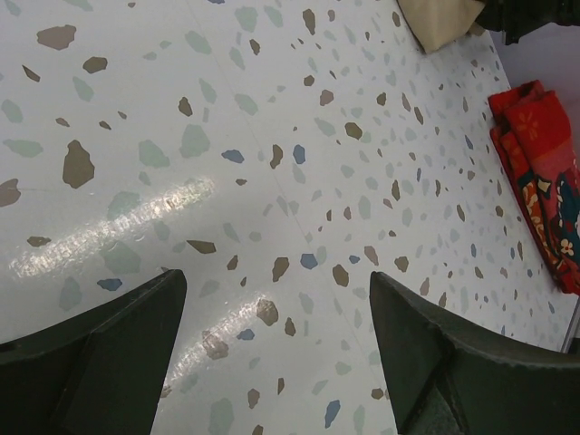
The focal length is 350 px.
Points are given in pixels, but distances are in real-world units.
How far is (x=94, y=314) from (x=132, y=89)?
0.16 metres

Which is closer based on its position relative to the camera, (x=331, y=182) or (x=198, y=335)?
(x=198, y=335)

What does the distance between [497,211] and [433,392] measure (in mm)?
443

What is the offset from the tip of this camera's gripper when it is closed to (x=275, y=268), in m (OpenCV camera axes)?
(-0.006, 0.008, 0.093)

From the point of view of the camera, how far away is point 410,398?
98mm

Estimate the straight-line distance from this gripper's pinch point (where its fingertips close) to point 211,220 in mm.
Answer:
88

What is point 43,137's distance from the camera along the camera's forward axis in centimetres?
17.4

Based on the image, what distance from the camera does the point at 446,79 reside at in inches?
17.29

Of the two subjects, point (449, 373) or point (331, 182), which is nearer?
point (449, 373)

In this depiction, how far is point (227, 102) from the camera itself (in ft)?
0.79

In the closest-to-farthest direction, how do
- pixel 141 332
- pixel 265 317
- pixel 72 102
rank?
pixel 141 332, pixel 72 102, pixel 265 317

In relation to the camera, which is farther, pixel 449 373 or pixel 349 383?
pixel 349 383

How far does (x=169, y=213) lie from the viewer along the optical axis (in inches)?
8.06

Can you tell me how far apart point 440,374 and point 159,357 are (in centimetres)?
8.8

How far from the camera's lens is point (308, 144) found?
28.0cm

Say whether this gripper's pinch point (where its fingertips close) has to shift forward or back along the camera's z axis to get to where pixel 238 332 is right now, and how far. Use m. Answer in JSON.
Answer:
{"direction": "forward", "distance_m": 0.069}

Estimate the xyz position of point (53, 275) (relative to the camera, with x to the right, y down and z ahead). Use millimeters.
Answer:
(-116, 26, 166)

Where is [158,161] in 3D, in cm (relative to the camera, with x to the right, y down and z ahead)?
(-8.1, -3.4, 20.6)

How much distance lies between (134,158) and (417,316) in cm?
17.3

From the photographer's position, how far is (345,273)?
0.914ft

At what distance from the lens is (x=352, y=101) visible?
32.2 cm

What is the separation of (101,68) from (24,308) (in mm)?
132

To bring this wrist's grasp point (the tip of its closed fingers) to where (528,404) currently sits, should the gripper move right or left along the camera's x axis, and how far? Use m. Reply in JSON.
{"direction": "right", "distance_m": 0.043}

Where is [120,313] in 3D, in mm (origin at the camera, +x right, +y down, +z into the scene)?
(-47, 25, 95)

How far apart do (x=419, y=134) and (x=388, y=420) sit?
0.28 metres

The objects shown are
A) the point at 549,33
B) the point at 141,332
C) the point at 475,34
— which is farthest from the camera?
the point at 549,33

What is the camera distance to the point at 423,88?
40.2 centimetres
